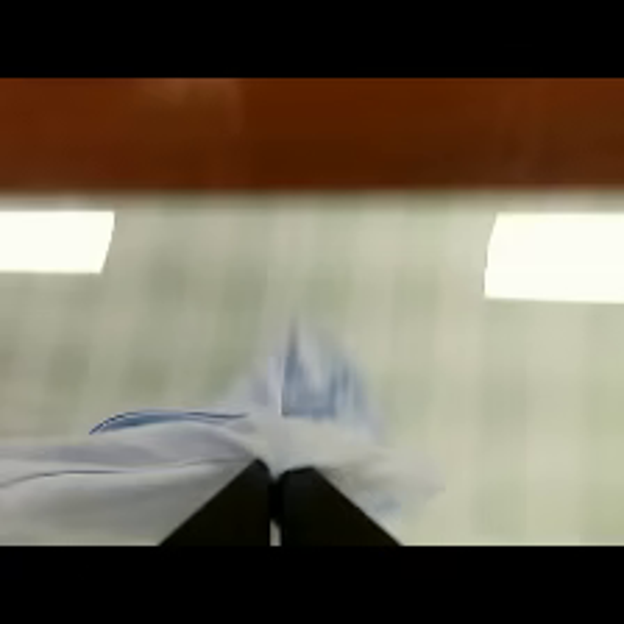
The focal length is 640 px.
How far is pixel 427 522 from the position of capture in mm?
481

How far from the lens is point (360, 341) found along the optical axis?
549 mm

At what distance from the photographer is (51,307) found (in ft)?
2.01

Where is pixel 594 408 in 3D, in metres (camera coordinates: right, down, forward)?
(0.252, 0.048, 0.499)

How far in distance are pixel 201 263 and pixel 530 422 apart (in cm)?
31.7

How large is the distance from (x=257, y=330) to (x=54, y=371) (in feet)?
0.64

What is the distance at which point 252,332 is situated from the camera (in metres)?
0.57

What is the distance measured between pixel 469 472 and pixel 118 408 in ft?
0.98

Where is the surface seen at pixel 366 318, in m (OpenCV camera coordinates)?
(0.083, -0.024, 0.555)

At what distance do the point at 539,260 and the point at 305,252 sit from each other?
0.20 metres

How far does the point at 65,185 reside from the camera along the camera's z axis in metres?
0.68

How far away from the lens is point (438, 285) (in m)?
0.55

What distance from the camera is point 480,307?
0.54 meters

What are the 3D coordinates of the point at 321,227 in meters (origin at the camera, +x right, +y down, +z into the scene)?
(0.047, -0.111, 0.591)

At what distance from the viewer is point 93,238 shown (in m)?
0.63

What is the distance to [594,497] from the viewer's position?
47.2 cm

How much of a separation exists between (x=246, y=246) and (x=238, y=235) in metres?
0.01

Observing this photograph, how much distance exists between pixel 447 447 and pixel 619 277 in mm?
198
